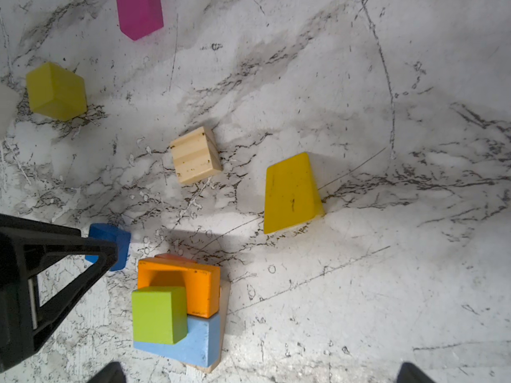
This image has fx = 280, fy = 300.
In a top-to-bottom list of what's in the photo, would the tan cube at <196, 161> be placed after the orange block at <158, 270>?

no

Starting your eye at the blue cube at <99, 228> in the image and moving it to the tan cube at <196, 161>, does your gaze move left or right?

right

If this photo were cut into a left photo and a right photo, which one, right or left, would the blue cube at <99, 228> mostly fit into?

left

